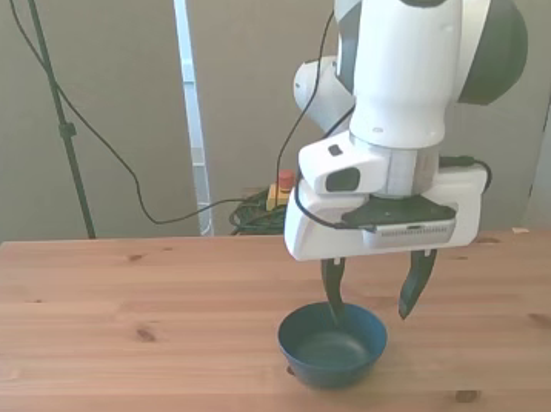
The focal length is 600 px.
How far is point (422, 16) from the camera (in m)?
0.470
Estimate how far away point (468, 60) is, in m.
0.562
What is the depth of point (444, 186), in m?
0.586
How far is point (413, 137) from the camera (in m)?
0.522
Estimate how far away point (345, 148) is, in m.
0.564
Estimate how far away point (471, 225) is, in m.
0.618
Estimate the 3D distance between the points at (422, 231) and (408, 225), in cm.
1.8
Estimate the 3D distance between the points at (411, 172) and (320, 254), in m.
0.122
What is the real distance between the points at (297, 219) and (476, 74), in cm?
21.5
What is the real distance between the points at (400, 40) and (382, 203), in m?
0.150
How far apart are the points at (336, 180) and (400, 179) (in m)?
0.058
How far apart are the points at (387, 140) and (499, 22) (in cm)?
16.2
